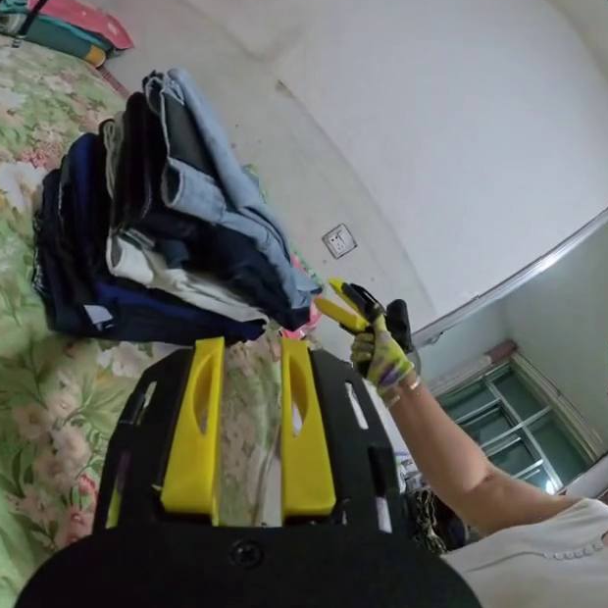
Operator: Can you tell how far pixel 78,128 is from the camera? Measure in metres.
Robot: 0.442 m
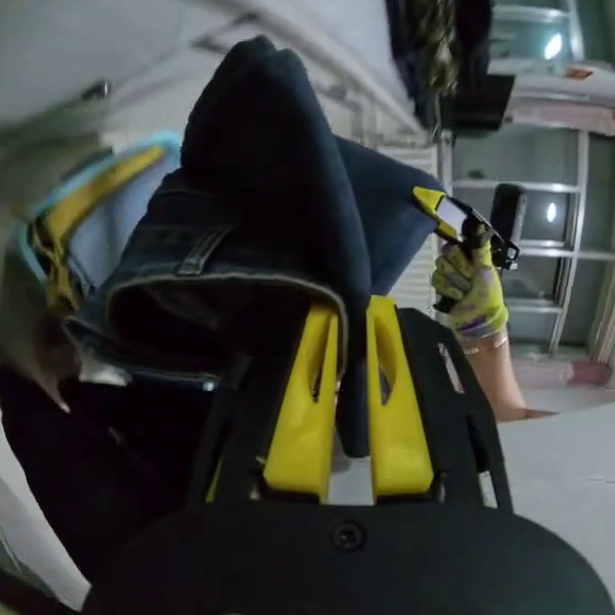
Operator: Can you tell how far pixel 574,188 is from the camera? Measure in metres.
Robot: 2.120 m
